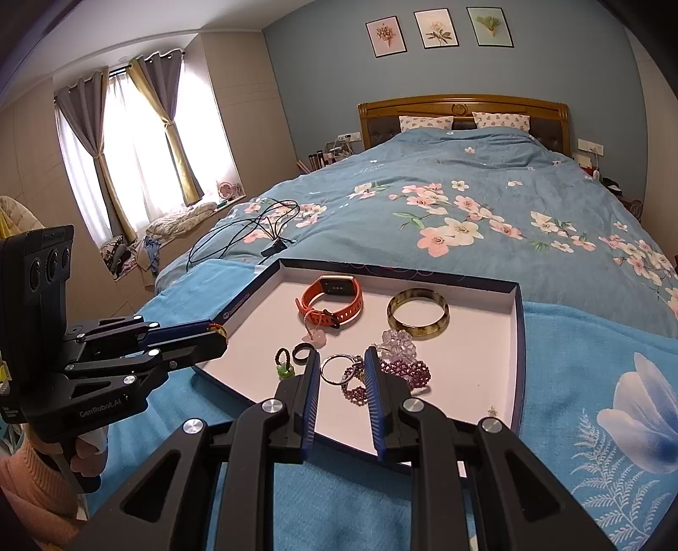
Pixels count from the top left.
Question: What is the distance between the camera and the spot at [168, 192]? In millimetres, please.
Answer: 1956 millimetres

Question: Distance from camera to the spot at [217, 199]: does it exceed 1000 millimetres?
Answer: yes

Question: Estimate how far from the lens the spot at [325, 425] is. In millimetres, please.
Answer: 181 millimetres

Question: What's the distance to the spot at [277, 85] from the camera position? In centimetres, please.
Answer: 214.4 centimetres

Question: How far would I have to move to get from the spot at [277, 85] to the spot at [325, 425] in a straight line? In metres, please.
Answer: 3.184 metres

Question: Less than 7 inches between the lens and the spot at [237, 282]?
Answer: no

